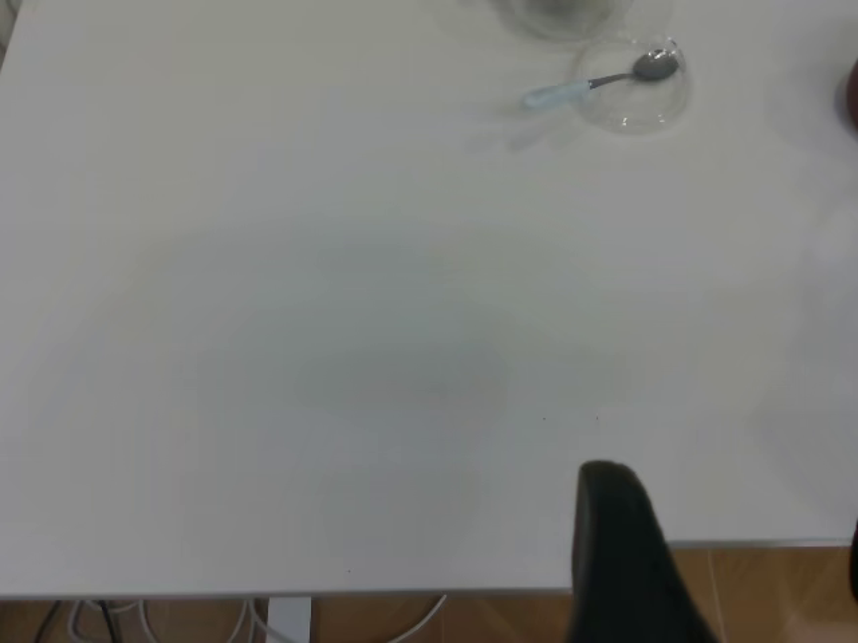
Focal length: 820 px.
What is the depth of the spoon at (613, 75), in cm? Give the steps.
Physical span ~ 11.9 cm
Edges: (523, 98), (678, 60)
Span in pixels = sqrt((678 - 523)**2 + (98 - 60)**2) = 160 px
Distance = focal length * physical span / span in pixels = 820 * 11.9 / 160 = 61.0 cm
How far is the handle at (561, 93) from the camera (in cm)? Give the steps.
Physical span ~ 5.1 cm
Edges: (523, 103), (590, 86)
Span in pixels = sqrt((590 - 523)**2 + (103 - 86)**2) = 69 px
Distance = focal length * physical span / span in pixels = 820 * 5.1 / 69 = 60.6 cm
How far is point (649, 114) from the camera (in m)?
0.59
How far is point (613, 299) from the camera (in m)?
0.53
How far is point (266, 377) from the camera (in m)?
0.50
